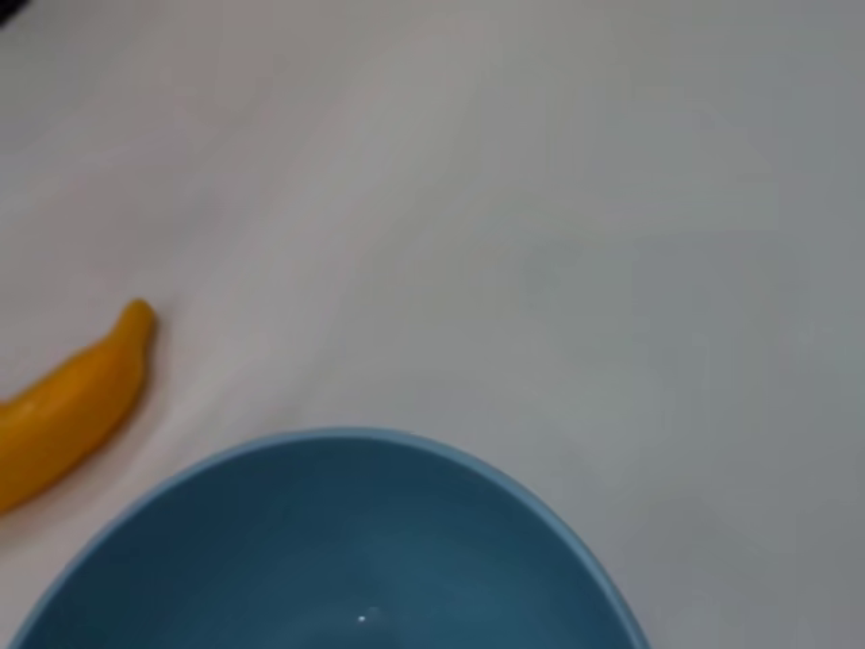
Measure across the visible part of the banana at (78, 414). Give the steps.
Physical span ≈ 3.5 cm
Opposite edges: (47, 373), (102, 445)
Span in the image = √((102 - 47)² + (445 - 373)²) = 91 px
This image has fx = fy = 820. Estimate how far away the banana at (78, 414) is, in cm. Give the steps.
Depth = focal length × physical span / span in the image = 820 × 3.5 / 91 = 31.5 cm
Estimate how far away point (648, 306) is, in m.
0.279
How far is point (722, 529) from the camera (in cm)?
22.5
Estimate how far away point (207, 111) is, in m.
0.464
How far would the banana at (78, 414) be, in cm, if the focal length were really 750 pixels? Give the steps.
Depth = focal length × physical span / span in the image = 750 × 3.5 / 91 = 28.8 cm
